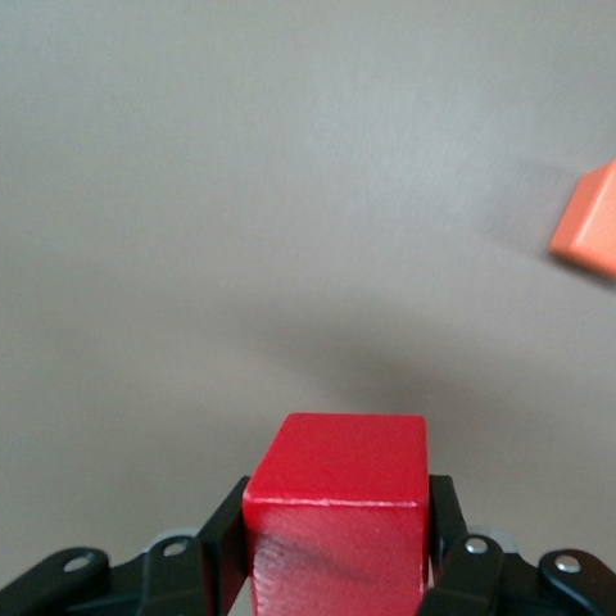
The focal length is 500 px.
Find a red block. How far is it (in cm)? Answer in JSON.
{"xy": [335, 501], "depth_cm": 12.7}
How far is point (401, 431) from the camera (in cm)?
16.0
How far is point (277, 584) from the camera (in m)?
0.133
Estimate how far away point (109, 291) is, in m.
0.325
